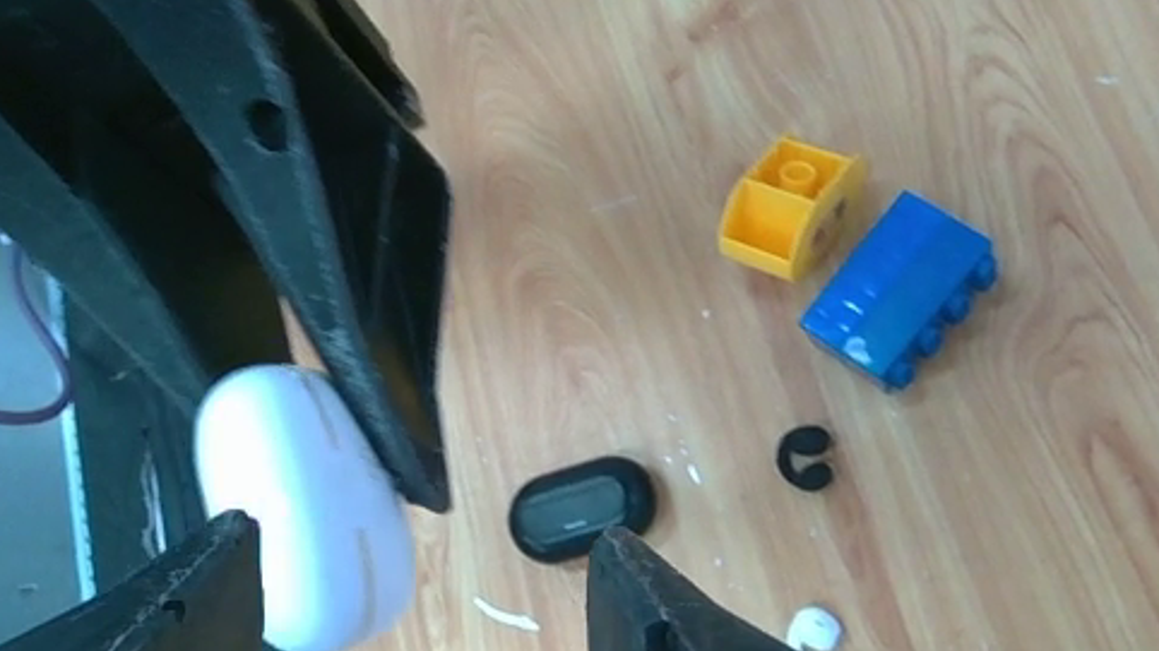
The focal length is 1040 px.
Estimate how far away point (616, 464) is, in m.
0.439
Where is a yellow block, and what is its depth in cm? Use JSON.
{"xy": [792, 205], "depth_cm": 39.2}
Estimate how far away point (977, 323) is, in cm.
40.1
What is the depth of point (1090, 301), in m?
0.384
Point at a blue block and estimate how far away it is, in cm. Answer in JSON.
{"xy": [898, 287], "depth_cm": 38.6}
